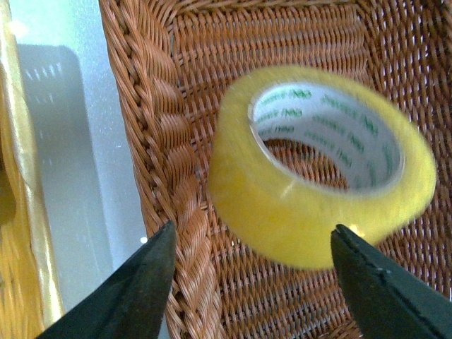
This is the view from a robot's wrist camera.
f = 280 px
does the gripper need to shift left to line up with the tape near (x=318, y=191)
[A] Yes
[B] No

[B] No

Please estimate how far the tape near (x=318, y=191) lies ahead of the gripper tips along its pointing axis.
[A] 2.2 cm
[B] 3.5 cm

[A] 2.2 cm

